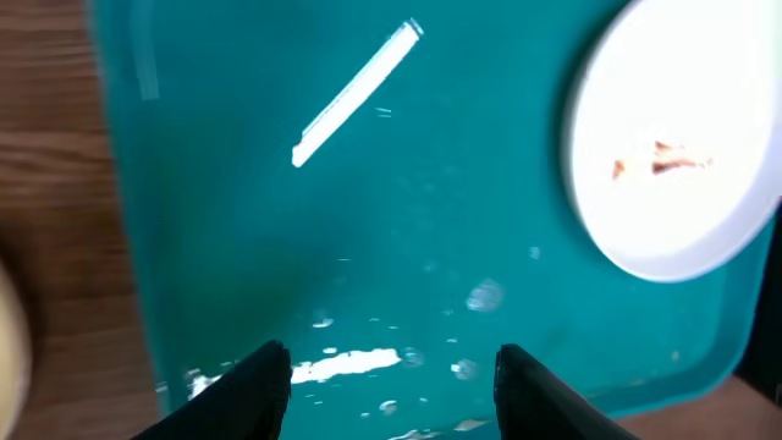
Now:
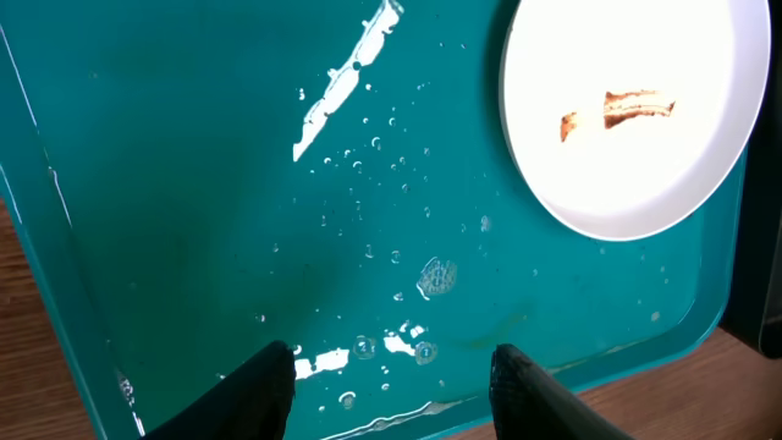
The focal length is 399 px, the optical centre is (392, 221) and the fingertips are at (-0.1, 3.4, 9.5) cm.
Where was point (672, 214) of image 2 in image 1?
[702, 261]
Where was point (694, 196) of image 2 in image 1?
[723, 247]
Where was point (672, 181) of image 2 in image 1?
[704, 230]
